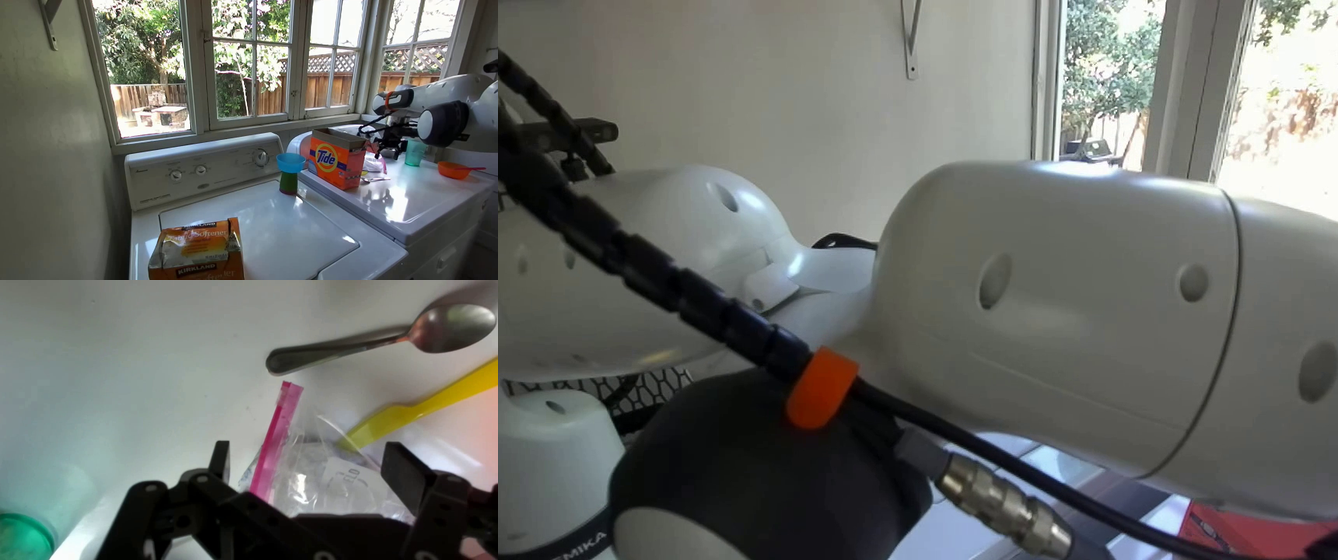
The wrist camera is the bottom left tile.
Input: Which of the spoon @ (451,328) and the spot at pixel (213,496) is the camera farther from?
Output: spoon @ (451,328)
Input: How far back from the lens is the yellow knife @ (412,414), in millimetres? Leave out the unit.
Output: 246
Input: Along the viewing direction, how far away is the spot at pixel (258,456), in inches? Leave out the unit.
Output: 9.8
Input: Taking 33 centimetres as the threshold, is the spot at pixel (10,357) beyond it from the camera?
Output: Nope.
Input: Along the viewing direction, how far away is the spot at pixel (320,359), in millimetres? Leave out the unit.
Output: 221
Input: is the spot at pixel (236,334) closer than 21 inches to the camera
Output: Yep.
